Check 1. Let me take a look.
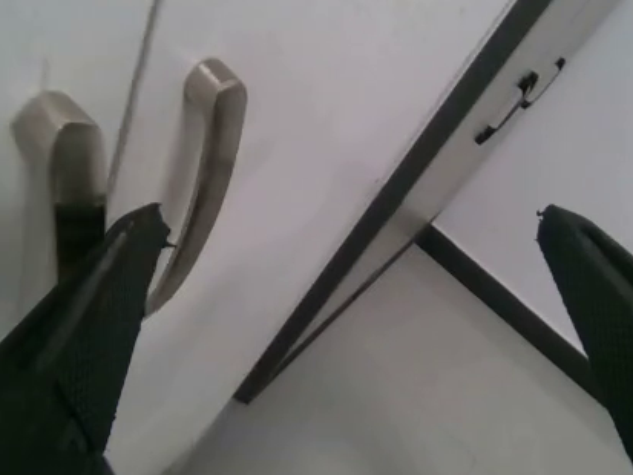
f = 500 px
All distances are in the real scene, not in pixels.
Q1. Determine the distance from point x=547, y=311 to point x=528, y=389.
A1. I'd say 7.3 in.

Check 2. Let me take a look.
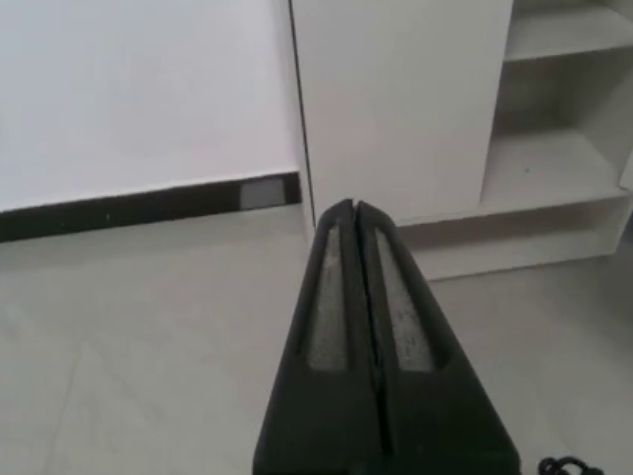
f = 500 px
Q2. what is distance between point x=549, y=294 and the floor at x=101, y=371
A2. That's roughly 24.9 in.

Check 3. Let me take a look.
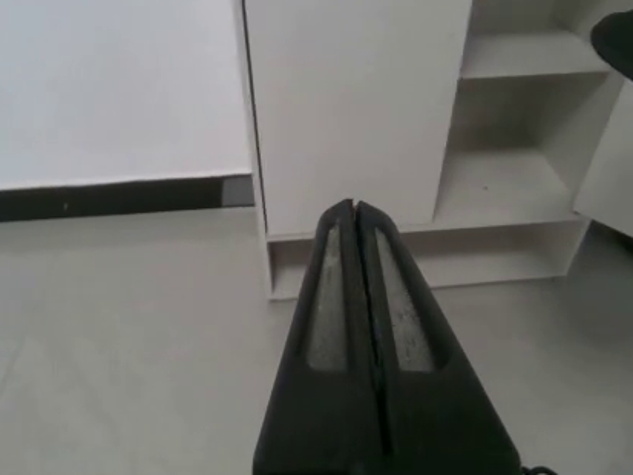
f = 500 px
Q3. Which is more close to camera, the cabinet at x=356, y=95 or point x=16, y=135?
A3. The cabinet at x=356, y=95.

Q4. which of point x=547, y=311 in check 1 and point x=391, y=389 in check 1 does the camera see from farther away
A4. point x=547, y=311 in check 1

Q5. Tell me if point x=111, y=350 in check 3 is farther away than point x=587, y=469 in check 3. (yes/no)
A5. yes

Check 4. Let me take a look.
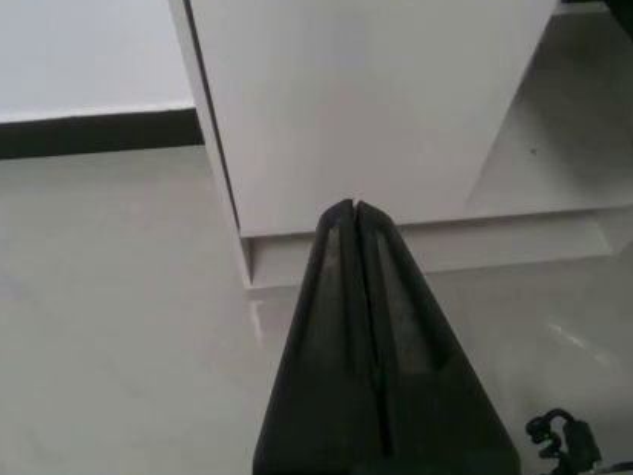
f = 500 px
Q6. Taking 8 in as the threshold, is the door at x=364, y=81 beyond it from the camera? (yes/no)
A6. yes

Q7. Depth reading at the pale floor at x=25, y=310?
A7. Looks like 22.4 in.

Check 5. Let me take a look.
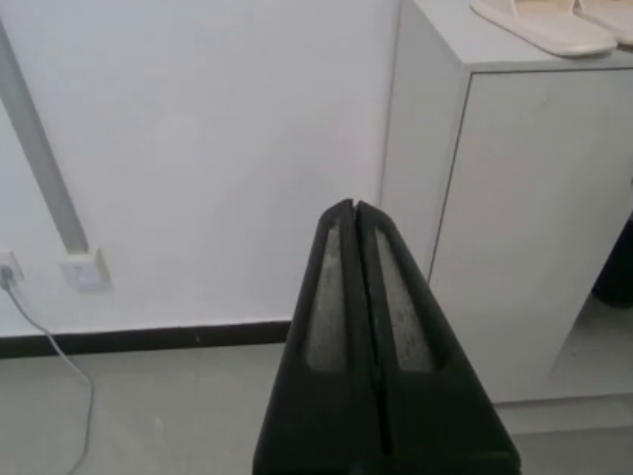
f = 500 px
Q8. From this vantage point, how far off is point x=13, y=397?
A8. That's 36.4 in.

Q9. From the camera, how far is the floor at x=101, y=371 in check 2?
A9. Depth: 26.5 in.

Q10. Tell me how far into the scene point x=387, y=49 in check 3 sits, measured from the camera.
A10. I'd say 19.9 in.

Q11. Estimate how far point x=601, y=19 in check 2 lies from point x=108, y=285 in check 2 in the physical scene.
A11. Straight line: 31.2 in.

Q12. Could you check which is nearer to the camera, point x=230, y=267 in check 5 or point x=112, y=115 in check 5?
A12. Point x=112, y=115 in check 5, I think.

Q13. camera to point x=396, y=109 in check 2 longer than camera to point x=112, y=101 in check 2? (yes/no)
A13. no

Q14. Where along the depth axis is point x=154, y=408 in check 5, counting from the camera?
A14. About 36.2 in.

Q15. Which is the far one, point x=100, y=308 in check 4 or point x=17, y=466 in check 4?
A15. It would be point x=100, y=308 in check 4.

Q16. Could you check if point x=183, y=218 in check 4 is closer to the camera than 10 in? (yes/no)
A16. no

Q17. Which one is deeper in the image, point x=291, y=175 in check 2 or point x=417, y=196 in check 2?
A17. Point x=291, y=175 in check 2 lies farther out.

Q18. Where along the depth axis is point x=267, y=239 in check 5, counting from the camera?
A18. Point x=267, y=239 in check 5 sits about 34.1 in away.

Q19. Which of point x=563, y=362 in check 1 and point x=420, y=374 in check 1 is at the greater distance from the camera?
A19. Point x=563, y=362 in check 1 lies farther out.

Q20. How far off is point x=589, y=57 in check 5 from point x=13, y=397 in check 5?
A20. Somewhere around 41.1 in.

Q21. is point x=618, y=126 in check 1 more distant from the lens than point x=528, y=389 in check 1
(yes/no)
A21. no

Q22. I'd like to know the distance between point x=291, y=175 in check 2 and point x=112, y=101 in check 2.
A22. 12.0 in

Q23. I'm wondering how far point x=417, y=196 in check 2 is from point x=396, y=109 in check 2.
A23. My estimate is 5.1 in.

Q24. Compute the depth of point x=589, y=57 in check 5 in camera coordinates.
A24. It's 17.5 in away.

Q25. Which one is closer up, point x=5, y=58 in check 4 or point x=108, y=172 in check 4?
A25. Point x=5, y=58 in check 4 sits closer.

